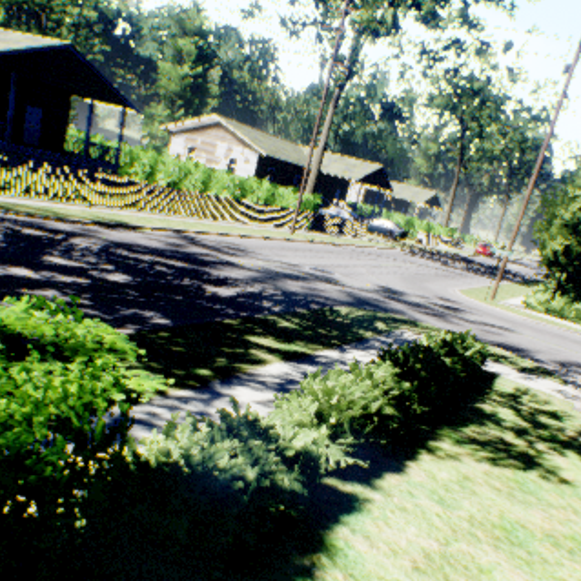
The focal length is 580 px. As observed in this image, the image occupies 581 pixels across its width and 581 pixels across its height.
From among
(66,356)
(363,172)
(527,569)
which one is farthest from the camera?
(363,172)

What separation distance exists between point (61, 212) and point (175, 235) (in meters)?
4.00

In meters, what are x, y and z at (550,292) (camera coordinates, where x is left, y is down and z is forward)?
(-12.52, 0.16, 27.67)

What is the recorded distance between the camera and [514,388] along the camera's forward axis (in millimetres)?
12025

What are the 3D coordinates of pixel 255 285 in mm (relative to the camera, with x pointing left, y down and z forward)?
(935, -83, 16480)

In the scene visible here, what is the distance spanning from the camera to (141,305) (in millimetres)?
11499

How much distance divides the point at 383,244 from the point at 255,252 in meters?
23.4

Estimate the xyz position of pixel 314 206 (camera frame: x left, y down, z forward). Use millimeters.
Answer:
(-1643, -5315, 39425)

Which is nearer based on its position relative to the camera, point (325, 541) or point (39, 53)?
point (325, 541)

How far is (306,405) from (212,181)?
3822 centimetres

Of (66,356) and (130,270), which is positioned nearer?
(66,356)

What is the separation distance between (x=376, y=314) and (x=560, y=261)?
13507 mm

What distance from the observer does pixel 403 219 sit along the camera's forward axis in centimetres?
7318

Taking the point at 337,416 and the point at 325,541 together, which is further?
the point at 337,416

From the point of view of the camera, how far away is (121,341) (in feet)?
12.1

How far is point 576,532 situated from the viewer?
20.6 ft

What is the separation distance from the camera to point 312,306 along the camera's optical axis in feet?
50.4

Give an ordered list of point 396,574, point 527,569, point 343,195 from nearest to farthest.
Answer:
point 396,574, point 527,569, point 343,195

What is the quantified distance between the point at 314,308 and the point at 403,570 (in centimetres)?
1008

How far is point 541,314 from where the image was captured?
26298 mm

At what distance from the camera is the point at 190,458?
4.33m

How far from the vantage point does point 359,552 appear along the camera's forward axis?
196 inches

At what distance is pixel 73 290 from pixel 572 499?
30.2 feet
